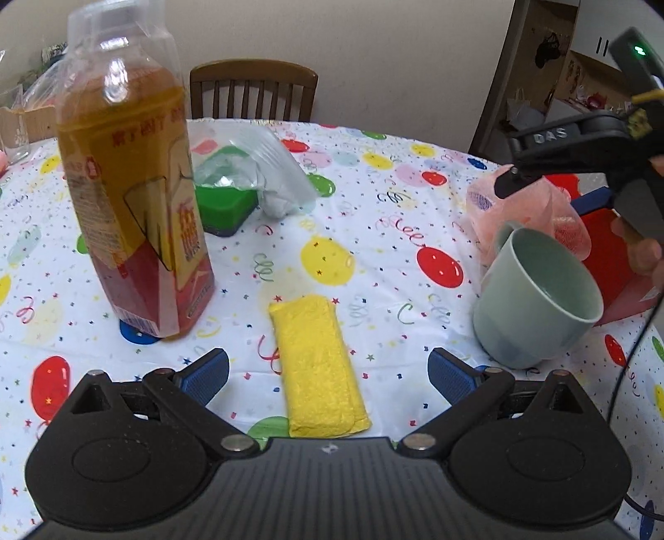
- Let me know the depth of the grey-green mug located at (535, 299). In cm, please. No need to be exact. Digits only.
= 15
- How far does the camera sit from the tabletop located at (373, 199)? In cm, please. No need to be exact. Digits only.
= 33
- Does the folded yellow cloth located at (319, 369) fall at a range of less than 30 centimetres from the camera?
= Yes
- how far away is the green box located at (224, 204) from the camera in this shot
In cm, please. No need to be exact. Digits only.
= 23
- distance camera point (535, 297)
In cm, please. No need to be exact. Digits only.
= 15
- What's the range from the camera to point (288, 290)? In cm, please. No need to be exact. Digits only.
= 22
- Camera distance of point (154, 242)? In cm, please. No need to be exact. Digits only.
= 13
- How far does point (131, 483) lie from the point of view of this shot? In cm, please. No need to be exact. Digits only.
= 4
